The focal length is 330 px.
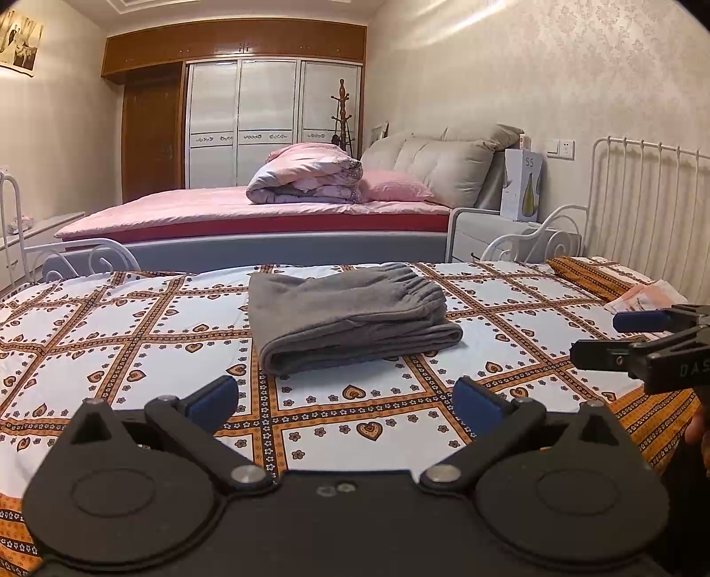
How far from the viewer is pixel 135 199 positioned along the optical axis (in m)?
3.55

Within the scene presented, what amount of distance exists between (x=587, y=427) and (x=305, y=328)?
0.33 metres

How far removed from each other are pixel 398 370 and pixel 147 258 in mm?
1161

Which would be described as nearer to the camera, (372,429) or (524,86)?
(372,429)

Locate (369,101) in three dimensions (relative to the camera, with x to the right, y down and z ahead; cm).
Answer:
(25.7, -231.2, 334.5)

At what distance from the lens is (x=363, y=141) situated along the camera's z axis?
12.066ft

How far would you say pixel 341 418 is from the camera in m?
0.32

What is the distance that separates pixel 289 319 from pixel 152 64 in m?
4.24

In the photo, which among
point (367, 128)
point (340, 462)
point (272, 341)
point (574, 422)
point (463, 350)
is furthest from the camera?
point (367, 128)

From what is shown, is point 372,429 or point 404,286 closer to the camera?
point 372,429

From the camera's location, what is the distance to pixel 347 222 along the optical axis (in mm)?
1355

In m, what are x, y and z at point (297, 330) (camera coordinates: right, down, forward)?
(-0.056, 0.033, 0.372)

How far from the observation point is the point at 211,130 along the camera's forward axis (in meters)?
3.28

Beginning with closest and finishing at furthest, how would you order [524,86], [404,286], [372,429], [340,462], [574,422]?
[574,422], [340,462], [372,429], [404,286], [524,86]

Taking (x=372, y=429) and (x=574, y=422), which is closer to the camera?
(x=574, y=422)

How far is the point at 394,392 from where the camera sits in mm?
361

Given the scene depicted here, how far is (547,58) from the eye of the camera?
3.324ft

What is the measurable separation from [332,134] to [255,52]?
4.740 ft

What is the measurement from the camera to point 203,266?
3.973ft

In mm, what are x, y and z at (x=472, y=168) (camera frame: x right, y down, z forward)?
(603, -639, 1431)

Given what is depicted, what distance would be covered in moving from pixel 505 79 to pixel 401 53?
1.61 m

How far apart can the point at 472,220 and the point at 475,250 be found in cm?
12.8

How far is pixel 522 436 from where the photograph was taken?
0.238ft
